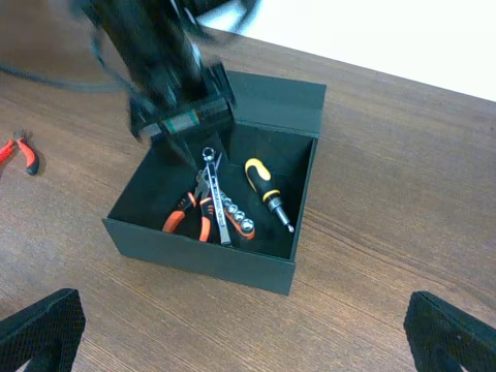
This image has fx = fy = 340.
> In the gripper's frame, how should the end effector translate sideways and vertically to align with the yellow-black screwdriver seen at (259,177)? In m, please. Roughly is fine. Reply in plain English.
In gripper coordinates, pointing the fingers straight at the yellow-black screwdriver seen at (259,177) calls for a shift of 0.02 m right and 0.11 m down.
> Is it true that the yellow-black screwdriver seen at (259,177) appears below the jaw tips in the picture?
No.
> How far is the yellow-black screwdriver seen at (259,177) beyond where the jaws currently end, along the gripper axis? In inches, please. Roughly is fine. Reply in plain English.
Along the gripper's pointing direction, the yellow-black screwdriver seen at (259,177) lies ahead of the fingertips by 13 in.
